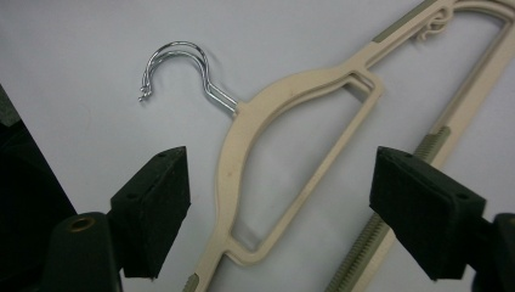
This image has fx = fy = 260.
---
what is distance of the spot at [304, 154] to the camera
Around 18.9 cm.
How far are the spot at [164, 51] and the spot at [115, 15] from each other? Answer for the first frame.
Around 5.6 cm.
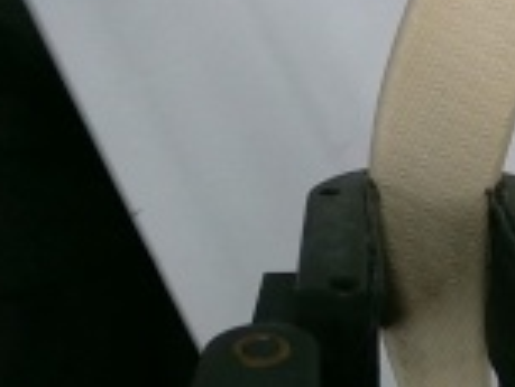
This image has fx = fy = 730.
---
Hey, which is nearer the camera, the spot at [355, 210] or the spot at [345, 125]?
The spot at [355, 210].
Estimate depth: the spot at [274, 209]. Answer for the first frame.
Around 18.0 cm.
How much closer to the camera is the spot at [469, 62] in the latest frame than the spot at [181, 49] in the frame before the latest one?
13.1 cm.
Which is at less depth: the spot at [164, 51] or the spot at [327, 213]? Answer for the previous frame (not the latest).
The spot at [327, 213].
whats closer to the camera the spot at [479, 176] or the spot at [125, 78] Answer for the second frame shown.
The spot at [479, 176].
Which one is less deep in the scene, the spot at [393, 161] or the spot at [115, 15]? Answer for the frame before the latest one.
The spot at [393, 161].
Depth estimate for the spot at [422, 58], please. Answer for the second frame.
Around 8.0 cm.
